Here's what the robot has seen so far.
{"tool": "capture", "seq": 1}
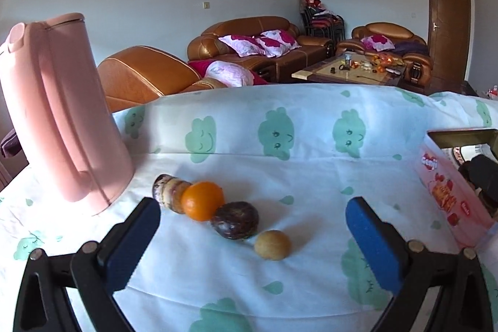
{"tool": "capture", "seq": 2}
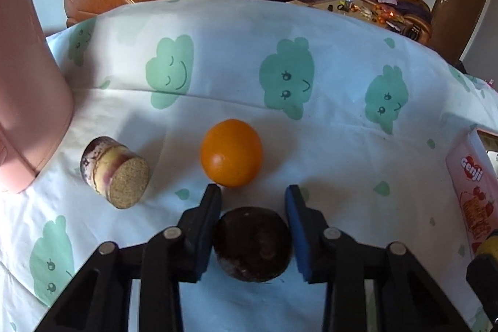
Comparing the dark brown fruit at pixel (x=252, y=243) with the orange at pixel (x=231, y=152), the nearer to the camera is the dark brown fruit.
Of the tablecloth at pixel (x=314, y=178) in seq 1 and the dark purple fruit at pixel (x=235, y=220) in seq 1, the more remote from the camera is the tablecloth.
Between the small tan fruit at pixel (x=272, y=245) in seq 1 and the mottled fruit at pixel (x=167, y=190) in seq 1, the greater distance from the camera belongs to the mottled fruit.
